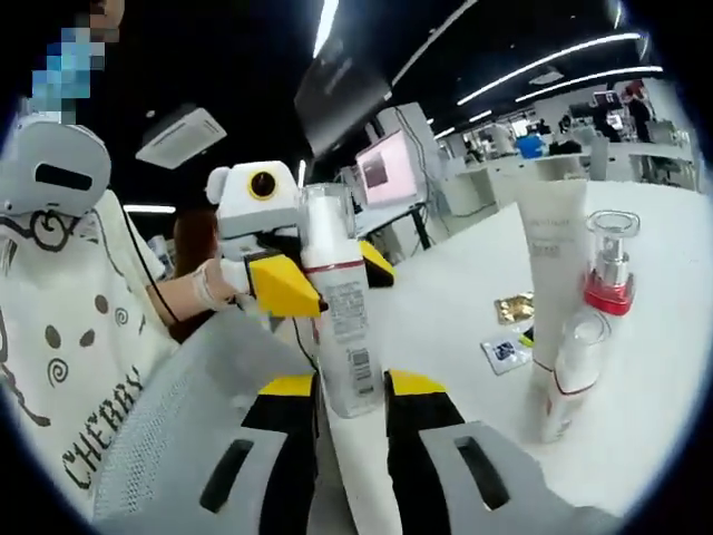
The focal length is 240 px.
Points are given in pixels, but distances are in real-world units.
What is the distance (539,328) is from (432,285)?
12.24 inches

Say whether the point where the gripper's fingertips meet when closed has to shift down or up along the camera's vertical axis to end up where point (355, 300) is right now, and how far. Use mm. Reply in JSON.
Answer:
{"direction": "up", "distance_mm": 41}

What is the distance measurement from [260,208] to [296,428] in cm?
16.9

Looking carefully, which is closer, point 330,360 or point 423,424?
point 423,424

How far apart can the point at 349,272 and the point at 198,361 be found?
0.230 meters

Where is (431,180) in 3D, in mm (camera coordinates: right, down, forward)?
(1394, -1568, 3806)

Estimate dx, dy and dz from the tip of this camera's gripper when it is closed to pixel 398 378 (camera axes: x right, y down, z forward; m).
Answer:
(0.009, -0.006, -0.030)

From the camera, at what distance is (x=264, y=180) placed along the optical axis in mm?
181

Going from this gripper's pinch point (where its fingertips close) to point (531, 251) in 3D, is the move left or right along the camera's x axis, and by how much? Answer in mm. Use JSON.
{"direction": "right", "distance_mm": 118}

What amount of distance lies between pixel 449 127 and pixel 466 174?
6.889 feet

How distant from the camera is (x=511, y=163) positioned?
2.069m

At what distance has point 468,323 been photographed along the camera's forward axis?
0.993ft

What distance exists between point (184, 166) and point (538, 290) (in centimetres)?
396.0

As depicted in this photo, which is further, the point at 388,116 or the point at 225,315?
the point at 388,116

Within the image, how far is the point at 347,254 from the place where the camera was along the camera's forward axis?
0.104 m

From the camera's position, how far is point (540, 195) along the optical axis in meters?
0.111

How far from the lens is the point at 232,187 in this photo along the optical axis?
0.566 ft

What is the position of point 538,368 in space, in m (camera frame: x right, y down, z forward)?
(0.172, 0.092, 0.153)

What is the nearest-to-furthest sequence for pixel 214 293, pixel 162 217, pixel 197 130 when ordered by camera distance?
1. pixel 214 293
2. pixel 197 130
3. pixel 162 217

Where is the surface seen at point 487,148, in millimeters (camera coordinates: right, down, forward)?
(2520, -2246, 3484)

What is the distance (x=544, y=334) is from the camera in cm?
14.1

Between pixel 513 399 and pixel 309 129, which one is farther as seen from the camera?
pixel 309 129

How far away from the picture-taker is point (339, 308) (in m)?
0.100

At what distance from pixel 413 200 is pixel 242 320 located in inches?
23.31

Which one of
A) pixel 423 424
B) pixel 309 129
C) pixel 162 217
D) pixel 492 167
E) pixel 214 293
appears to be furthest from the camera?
pixel 162 217

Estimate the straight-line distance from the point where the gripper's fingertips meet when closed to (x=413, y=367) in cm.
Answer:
17.8

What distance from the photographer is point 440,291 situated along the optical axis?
1.389 ft
